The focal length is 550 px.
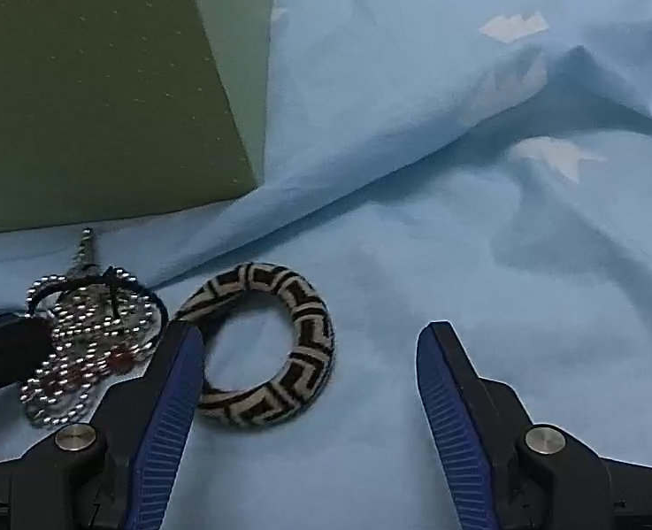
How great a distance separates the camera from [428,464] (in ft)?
0.428

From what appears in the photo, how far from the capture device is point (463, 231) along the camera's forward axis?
0.169 metres

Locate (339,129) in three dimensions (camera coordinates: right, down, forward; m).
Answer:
(0.005, -0.051, 0.203)

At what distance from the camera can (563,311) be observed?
0.145 metres

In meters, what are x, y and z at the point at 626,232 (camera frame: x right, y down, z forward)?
(0.091, -0.007, 0.147)

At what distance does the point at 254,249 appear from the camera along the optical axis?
6.95 inches

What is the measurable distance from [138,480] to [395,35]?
8.71 inches

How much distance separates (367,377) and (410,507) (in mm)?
39

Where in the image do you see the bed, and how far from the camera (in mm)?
(618, 65), 171 mm

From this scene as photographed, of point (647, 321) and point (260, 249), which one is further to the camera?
point (260, 249)

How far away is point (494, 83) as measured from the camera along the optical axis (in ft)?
0.556

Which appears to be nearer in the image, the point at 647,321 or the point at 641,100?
the point at 647,321

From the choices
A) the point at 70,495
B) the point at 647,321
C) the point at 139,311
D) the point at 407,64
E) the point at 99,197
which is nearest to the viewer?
the point at 70,495

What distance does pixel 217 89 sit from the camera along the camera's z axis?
5.95 inches

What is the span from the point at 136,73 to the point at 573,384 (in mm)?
150

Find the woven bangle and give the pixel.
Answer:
(263, 352)

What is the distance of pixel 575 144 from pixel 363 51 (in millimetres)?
106

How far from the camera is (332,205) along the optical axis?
0.596 ft

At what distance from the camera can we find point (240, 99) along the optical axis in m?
0.169
